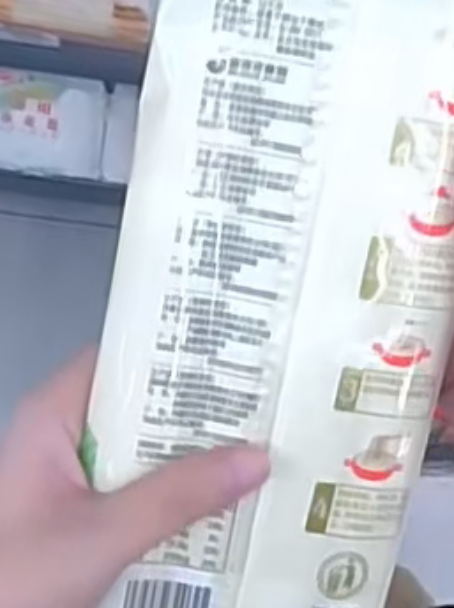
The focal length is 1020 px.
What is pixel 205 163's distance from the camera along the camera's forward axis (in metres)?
0.313

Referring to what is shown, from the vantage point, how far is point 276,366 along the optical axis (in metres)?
0.328

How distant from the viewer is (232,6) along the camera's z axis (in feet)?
0.999

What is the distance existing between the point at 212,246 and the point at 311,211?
0.107 feet

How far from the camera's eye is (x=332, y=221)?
0.317 m

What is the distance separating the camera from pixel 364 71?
1.001 ft

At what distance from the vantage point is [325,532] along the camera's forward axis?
345 millimetres

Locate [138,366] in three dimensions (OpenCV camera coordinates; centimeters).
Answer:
(-2.8, 2.0, 32.6)

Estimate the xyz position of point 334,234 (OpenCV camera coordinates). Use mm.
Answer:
(33, -22, 318)

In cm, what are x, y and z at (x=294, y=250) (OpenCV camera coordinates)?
(2.1, -1.7, 32.1)

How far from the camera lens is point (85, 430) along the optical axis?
341 mm

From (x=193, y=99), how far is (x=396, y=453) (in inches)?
5.22

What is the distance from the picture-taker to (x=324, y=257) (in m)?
0.320

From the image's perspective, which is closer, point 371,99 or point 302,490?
point 371,99

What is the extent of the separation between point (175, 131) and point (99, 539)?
132 mm

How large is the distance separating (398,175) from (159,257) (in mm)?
77

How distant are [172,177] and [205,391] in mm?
70

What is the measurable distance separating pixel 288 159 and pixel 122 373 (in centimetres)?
8.7

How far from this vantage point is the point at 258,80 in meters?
0.312
